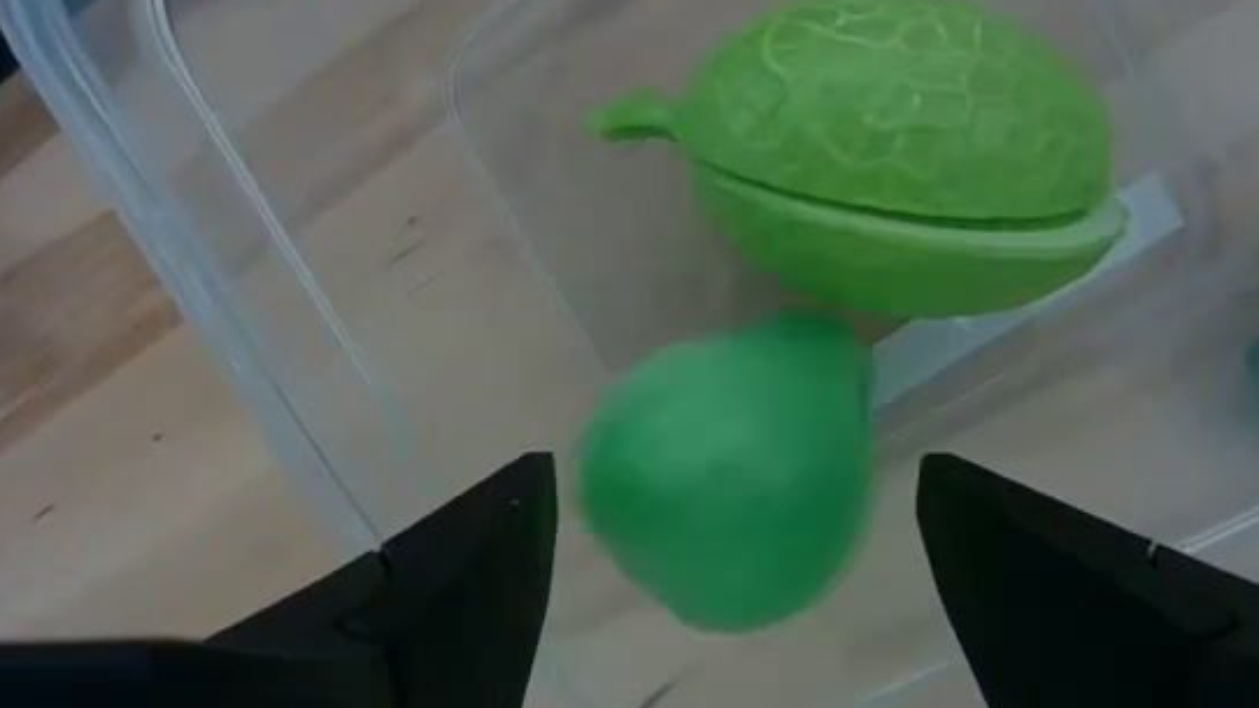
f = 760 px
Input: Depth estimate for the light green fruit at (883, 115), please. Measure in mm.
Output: 105 millimeters
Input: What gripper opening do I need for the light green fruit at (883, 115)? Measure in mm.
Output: 62 millimeters
